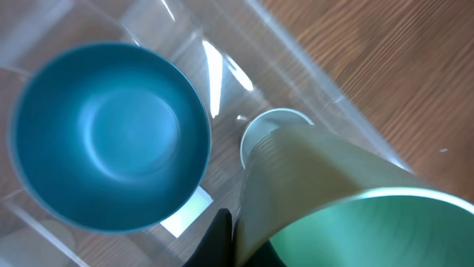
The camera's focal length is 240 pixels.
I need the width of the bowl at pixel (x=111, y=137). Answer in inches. about 6.7 inches
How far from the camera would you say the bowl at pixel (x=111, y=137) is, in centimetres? about 26.7 centimetres
